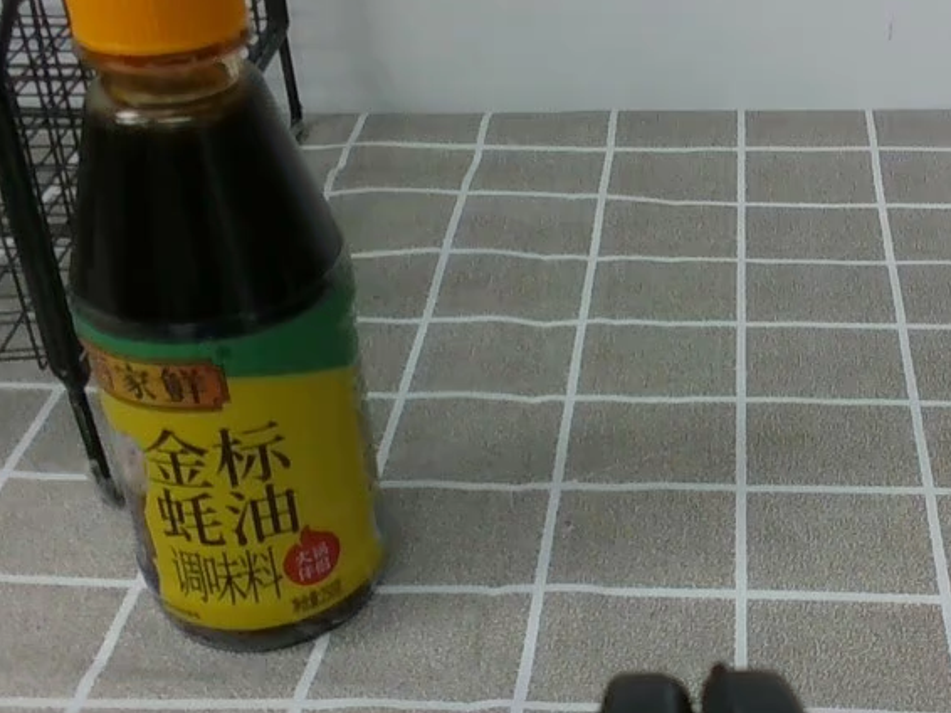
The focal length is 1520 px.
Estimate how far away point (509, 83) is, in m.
0.591
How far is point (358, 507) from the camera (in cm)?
34.2
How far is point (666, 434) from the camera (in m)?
0.413
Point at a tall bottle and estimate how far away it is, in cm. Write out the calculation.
Pixel: (207, 251)
Opposite edges: (74, 239), (311, 180)
Apparent span = sqrt((311 - 74)^2 + (239 - 180)^2) = 244 px
Real span: about 4.6 cm
Depth = focal length * real span / apparent span = 1520 * 4.6 / 244 = 28.7 cm
